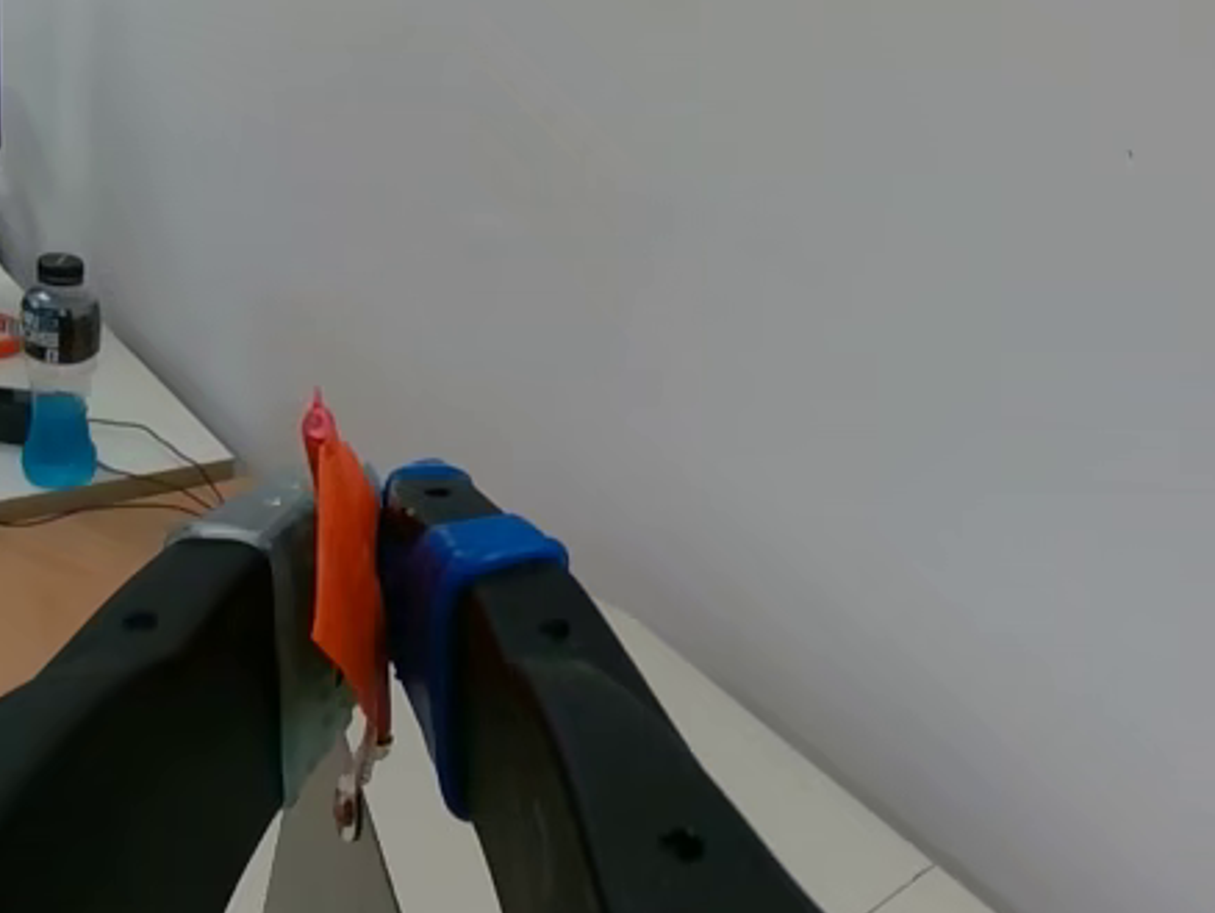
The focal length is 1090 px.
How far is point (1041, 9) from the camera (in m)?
0.495
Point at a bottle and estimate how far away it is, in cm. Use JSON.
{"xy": [59, 312], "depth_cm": 94.5}
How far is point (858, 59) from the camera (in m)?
0.566
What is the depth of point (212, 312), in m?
1.147
